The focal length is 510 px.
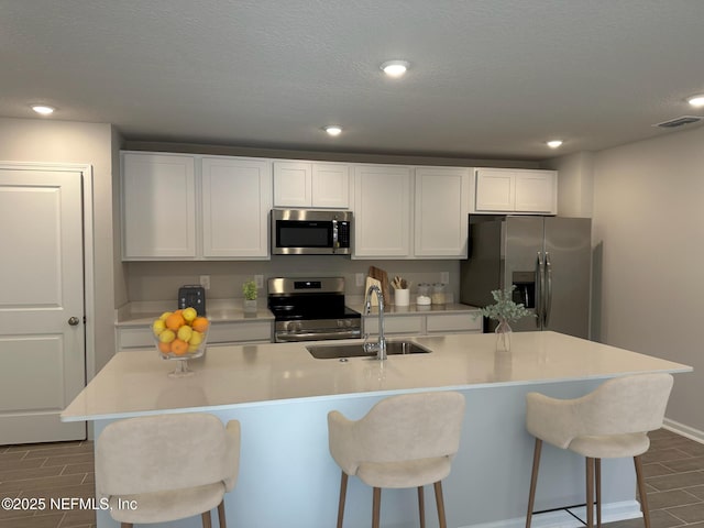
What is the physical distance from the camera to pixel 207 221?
4305mm

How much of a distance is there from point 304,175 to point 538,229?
213cm

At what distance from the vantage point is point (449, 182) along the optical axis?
192 inches

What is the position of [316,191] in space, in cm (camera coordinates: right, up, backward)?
(-32, 64, -455)

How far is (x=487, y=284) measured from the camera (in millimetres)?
4703

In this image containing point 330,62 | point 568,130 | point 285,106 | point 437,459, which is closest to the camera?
point 437,459

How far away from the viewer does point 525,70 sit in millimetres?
2623

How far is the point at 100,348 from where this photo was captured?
12.7 ft

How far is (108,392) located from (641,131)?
4.11 m

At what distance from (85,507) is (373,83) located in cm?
287

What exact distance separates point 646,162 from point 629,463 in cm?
268

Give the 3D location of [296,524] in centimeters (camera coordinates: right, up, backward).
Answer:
(-25, -116, -226)

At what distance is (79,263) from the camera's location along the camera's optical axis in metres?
3.80

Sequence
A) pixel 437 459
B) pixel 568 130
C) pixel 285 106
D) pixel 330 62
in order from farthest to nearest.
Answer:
pixel 568 130 → pixel 285 106 → pixel 330 62 → pixel 437 459

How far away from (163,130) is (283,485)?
9.68ft

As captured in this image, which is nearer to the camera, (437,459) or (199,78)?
(437,459)

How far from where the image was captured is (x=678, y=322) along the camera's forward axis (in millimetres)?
4023

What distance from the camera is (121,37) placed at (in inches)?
87.7

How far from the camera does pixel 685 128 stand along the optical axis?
3867 mm

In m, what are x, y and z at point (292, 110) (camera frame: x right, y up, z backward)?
(-0.40, 1.03, -3.41)

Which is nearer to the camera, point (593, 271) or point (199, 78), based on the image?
point (199, 78)

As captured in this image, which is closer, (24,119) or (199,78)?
(199,78)

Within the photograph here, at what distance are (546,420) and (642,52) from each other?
1749 millimetres
